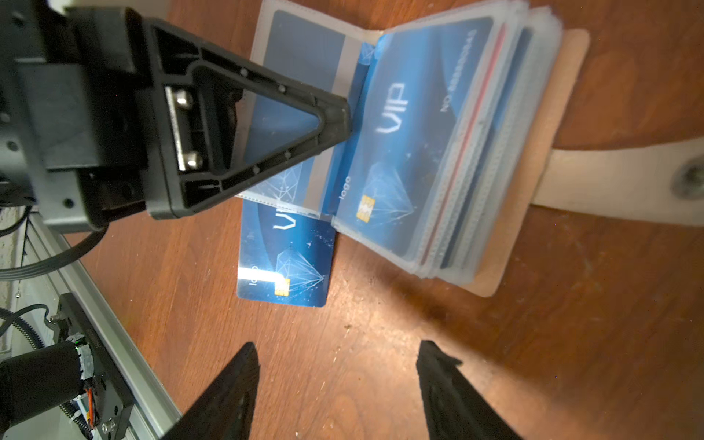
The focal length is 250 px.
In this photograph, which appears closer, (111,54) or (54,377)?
(111,54)

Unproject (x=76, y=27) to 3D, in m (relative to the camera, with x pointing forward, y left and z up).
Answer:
(0.085, 0.091, 0.061)

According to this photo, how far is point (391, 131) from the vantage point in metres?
0.105

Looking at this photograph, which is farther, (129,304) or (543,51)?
(129,304)

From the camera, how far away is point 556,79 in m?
0.098

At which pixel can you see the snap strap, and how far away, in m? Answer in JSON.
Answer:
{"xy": [628, 182], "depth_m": 0.089}

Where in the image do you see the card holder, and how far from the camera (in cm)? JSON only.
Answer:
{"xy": [532, 159], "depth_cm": 10.1}

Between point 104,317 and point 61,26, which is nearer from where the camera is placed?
point 61,26

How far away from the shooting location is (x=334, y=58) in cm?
12.6

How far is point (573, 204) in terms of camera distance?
0.315 feet

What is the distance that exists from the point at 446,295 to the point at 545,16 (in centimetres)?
10.8

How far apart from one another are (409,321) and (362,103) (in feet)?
0.347

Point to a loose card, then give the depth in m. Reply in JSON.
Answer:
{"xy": [286, 267], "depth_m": 0.148}

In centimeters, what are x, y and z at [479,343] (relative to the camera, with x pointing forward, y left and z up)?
(11.2, -6.4, -5.4)

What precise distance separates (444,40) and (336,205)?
0.080m

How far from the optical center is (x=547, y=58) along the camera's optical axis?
0.090 m

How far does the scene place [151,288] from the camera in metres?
0.244

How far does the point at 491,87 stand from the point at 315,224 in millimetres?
100

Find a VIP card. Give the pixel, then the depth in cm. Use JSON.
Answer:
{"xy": [403, 126], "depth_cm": 10.1}

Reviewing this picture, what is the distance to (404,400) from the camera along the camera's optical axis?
0.421ft

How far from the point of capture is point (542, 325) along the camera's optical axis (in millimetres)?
101
